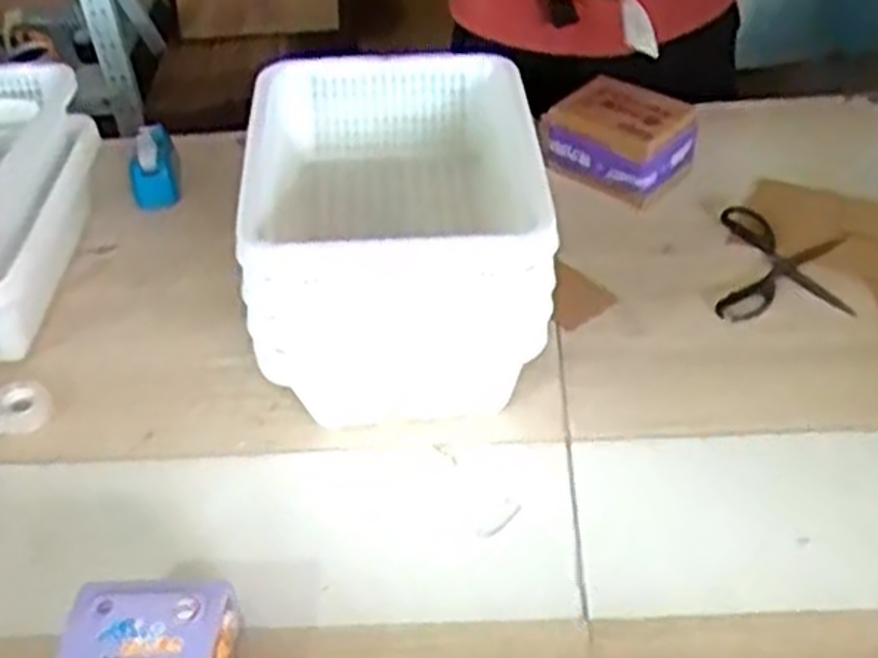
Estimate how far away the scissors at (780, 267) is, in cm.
118.3
